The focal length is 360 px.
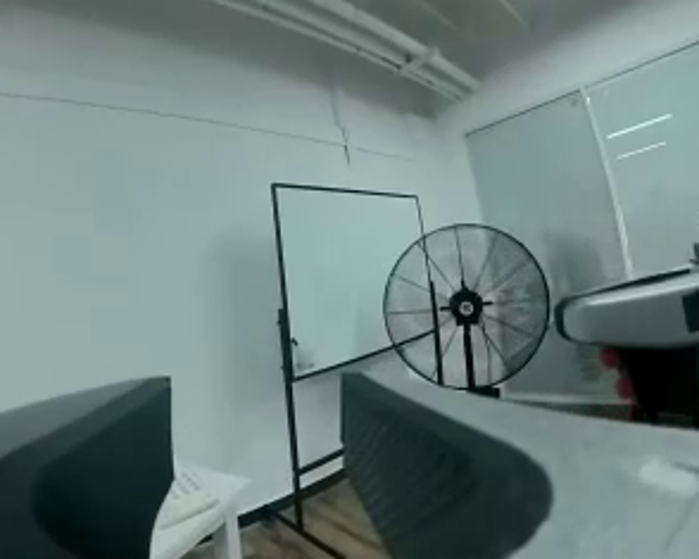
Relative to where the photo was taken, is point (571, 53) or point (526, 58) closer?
point (571, 53)

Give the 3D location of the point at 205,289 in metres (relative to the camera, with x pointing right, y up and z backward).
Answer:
(-0.667, -0.062, -1.611)

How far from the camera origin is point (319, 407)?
208.5 centimetres

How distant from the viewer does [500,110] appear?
2920 mm

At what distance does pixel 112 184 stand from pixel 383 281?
1.503 meters

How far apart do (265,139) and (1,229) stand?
1445 millimetres

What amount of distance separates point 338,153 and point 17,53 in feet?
6.531

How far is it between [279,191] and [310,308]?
1.824ft

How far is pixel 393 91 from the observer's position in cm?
300.4

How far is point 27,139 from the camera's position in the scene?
3.286 feet

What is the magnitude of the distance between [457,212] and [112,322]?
2903 mm

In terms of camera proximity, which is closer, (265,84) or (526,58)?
(265,84)

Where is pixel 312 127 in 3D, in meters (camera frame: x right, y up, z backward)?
(-0.211, 0.988, -2.201)

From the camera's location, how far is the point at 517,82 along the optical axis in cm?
278.3

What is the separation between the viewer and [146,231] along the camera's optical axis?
55.24 inches

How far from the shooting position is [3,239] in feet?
3.159

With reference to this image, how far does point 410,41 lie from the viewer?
2123 mm

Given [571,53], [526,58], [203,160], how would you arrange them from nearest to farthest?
[203,160] < [571,53] < [526,58]

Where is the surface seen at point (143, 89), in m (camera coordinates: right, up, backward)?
(-0.984, 0.922, -1.386)

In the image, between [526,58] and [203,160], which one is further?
[526,58]

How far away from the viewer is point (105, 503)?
2.57 inches

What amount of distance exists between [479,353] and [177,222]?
64.23 inches

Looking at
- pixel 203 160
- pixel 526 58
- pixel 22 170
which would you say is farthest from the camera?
pixel 526 58
